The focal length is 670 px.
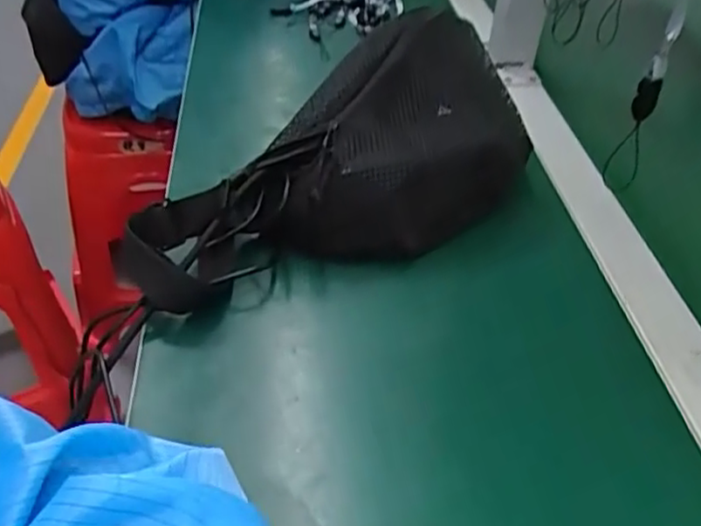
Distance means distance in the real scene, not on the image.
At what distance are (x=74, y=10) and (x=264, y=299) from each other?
83.5 cm

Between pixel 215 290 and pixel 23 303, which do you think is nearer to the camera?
pixel 215 290

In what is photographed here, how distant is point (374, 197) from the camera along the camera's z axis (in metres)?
0.443

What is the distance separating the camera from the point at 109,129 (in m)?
1.086

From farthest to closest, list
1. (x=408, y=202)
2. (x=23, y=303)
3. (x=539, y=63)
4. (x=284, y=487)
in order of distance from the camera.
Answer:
(x=23, y=303) > (x=539, y=63) > (x=408, y=202) > (x=284, y=487)

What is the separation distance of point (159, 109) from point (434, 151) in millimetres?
690

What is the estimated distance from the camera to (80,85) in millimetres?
1063

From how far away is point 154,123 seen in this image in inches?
41.75

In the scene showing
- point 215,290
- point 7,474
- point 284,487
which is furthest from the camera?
point 215,290

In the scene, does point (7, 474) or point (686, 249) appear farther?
point (686, 249)

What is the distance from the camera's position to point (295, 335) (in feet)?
1.300

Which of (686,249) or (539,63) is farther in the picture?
(686,249)

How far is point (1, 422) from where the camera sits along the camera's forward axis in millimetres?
254

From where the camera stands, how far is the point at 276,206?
43.4 cm

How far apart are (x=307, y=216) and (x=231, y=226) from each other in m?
0.050

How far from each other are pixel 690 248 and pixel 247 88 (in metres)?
0.814

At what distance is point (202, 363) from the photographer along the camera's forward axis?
38.2 centimetres

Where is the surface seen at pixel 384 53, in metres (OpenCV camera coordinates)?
(0.023, -0.144, 0.465)

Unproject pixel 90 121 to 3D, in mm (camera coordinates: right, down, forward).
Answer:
(-437, -238, 1119)

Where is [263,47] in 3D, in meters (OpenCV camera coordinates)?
(-0.088, -0.216, 0.677)

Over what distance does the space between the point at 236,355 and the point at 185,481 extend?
157 mm

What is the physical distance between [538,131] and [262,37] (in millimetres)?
286

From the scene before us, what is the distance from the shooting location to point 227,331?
402mm
